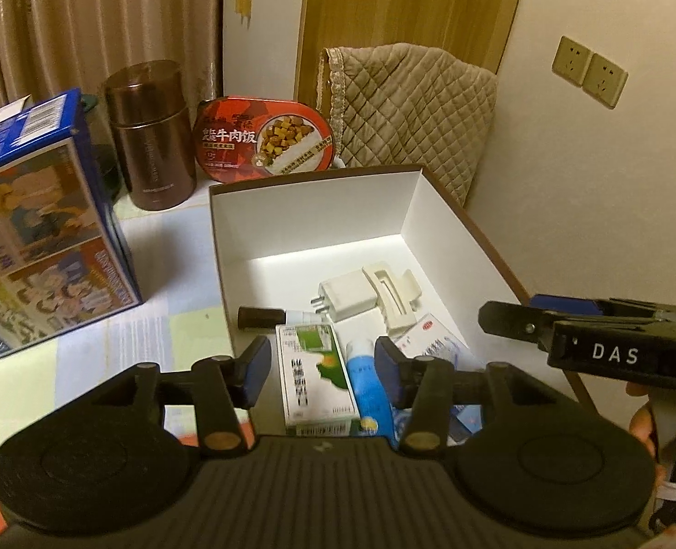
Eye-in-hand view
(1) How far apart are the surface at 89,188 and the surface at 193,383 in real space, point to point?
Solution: Roughly 0.223 metres.
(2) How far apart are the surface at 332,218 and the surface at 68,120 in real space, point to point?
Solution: Roughly 0.295 metres.
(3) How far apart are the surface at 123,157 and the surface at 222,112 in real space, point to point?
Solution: Roughly 0.154 metres.
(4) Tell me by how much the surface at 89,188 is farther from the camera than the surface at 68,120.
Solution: Roughly 0.040 metres.
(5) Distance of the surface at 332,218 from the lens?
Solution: Roughly 0.394 metres.
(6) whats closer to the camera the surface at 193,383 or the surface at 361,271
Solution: The surface at 193,383.
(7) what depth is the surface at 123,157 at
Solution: Roughly 0.370 metres.
